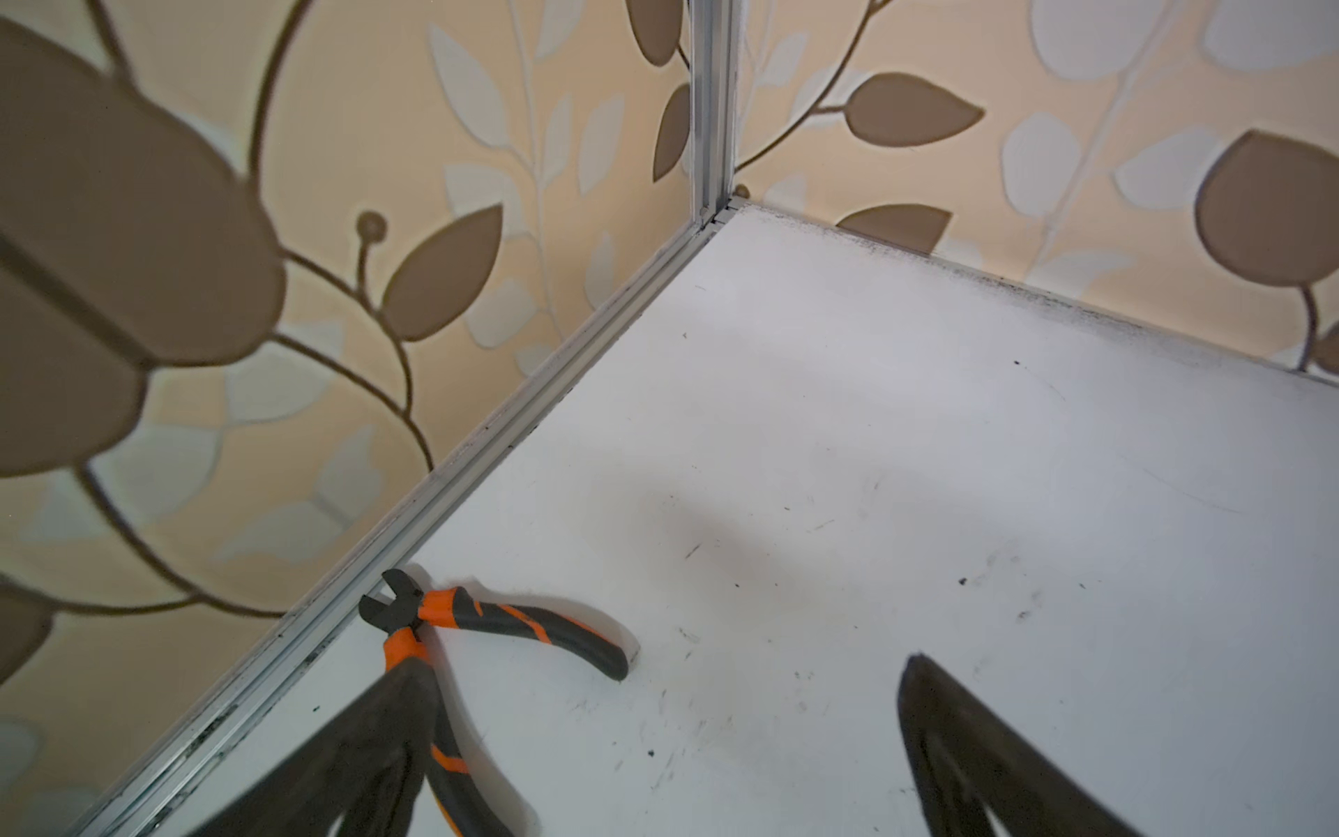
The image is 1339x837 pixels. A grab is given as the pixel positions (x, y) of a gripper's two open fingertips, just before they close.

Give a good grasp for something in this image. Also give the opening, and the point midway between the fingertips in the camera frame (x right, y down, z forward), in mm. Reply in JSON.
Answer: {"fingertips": [[477, 659], [507, 589]], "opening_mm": 36, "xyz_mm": [-98, 107, 260]}

